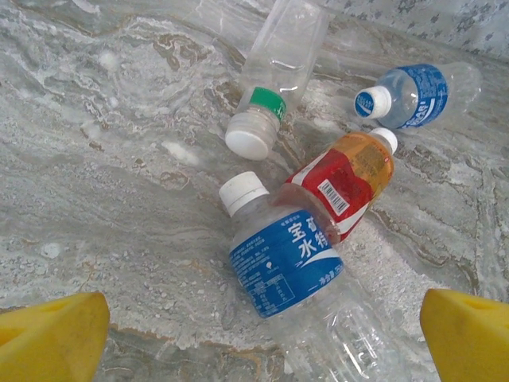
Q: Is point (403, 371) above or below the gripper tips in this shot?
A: Point (403, 371) appears below the gripper tips in the shot.
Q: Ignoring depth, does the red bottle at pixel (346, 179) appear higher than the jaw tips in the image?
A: Yes.
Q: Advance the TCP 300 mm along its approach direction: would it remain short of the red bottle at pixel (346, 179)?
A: No
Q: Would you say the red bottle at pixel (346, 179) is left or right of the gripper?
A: The answer is right.
